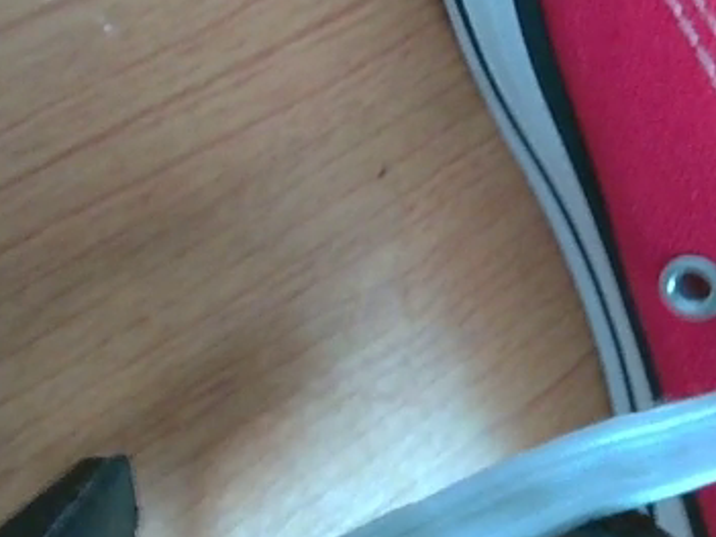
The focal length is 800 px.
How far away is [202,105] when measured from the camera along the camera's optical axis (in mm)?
121

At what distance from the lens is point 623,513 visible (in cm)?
7.7

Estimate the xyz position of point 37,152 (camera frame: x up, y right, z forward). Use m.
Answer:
(0.017, -0.047, 0.114)

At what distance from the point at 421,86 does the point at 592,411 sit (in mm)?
65

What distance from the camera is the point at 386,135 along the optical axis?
0.428 feet

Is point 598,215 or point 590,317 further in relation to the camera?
point 590,317

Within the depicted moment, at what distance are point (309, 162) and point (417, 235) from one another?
0.072 feet

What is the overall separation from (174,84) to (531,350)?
7.5 cm

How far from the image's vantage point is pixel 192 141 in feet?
0.40

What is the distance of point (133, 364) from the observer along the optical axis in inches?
4.72

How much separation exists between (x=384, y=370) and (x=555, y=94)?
0.170 ft

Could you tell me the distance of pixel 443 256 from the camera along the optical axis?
13.5 centimetres

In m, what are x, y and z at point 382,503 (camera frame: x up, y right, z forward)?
(-0.038, 0.004, 0.134)

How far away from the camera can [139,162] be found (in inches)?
4.65

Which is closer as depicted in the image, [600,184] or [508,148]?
[600,184]

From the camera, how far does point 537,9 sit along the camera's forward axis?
106 millimetres

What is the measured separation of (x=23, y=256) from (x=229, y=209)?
3.1cm

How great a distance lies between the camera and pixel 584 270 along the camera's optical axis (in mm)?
135

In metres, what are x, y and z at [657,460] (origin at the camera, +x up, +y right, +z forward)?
(-0.020, 0.031, 0.084)

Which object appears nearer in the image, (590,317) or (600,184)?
(600,184)
